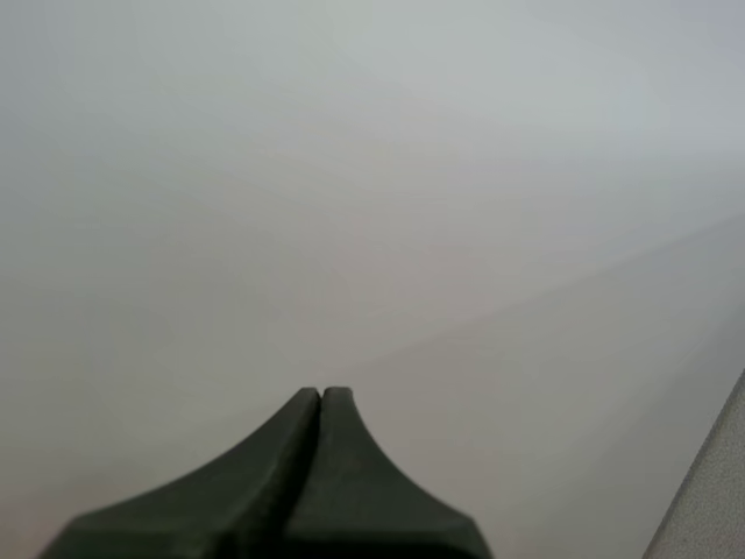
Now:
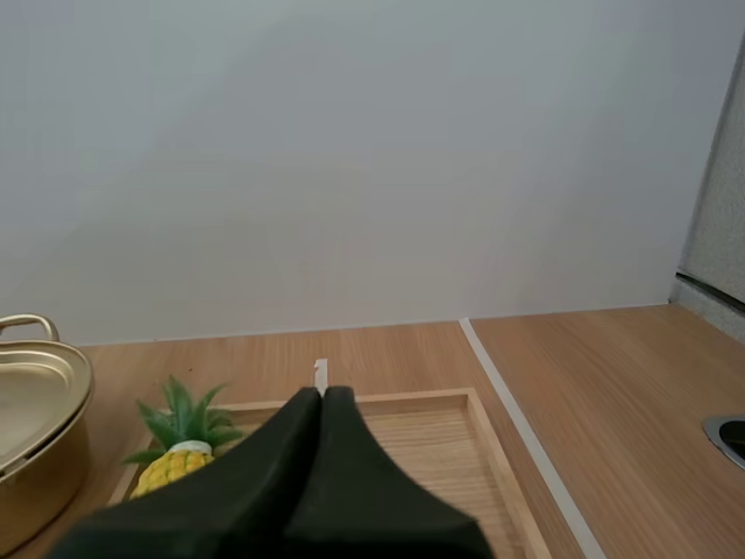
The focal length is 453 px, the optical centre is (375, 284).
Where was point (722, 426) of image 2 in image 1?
out of view
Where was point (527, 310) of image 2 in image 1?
out of view
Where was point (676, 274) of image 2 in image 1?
out of view
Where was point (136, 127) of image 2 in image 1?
[131, 433]
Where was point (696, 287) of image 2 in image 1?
out of view
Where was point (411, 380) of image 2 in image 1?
out of view
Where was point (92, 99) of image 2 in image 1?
[99, 405]
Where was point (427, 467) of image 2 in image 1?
out of view
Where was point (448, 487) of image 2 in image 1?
out of view
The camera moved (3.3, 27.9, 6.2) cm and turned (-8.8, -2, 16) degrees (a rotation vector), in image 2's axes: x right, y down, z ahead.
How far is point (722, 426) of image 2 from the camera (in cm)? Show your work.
In image 1: out of view, so can't triangulate
Depth ≈ 36.0 cm
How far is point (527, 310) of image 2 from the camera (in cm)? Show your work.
In image 1: out of view, so can't triangulate
Depth ≈ 53.4 cm
